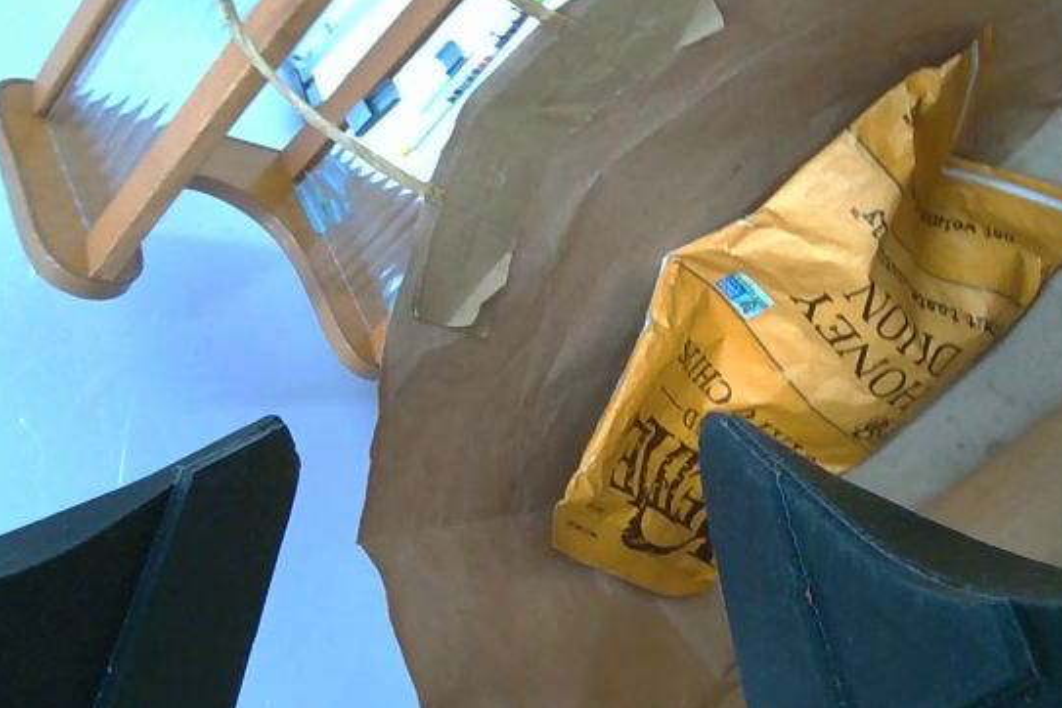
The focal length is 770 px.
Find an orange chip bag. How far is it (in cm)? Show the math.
Location: (824, 315)
Endpoints: (553, 531), (998, 169)
Span in the image = sqrt((998 - 553)^2 + (531 - 169)^2) = 574 px
Real span ≈ 27.0 cm
Distance = focal length * real span / span in the image = 770 * 27.0 / 574 = 36.2 cm
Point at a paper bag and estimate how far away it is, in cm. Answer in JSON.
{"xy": [562, 677], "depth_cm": 30.1}
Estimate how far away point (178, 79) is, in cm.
27.8
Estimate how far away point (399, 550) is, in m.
0.286
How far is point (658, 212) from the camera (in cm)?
30.0
